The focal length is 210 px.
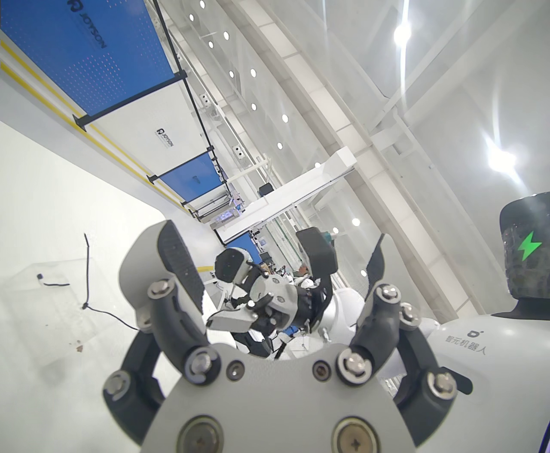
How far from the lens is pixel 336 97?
4.41 metres

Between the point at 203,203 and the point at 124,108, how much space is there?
2.63m

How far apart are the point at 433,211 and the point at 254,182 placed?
14.223 ft

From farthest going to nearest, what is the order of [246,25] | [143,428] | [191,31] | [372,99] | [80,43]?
1. [191,31]
2. [246,25]
3. [372,99]
4. [80,43]
5. [143,428]

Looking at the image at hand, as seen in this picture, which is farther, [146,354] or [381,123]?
[381,123]

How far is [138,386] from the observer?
65mm

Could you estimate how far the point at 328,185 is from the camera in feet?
16.28

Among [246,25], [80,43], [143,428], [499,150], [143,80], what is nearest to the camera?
[143,428]

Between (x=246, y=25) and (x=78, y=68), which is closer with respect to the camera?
(x=78, y=68)

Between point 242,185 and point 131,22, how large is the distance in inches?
172.80

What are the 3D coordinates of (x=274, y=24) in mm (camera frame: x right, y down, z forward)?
(-129, -4489, 4321)

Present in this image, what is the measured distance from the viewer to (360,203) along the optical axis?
5063 millimetres

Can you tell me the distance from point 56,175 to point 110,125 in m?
2.43

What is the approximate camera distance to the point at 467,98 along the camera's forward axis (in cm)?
285.7

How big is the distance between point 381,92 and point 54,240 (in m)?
4.90

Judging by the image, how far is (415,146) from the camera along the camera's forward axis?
381.7 cm

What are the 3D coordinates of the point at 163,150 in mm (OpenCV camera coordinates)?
(-1603, -1047, 2777)

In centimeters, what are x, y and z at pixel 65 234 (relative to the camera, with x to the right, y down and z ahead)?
(-32.3, 1.3, 29.1)

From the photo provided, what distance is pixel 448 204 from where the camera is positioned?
12.393 feet

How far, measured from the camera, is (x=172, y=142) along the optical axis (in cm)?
274.2

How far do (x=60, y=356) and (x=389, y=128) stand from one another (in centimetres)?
503.5

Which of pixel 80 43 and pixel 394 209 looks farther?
pixel 394 209

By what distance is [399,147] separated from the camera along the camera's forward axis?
162.72 inches
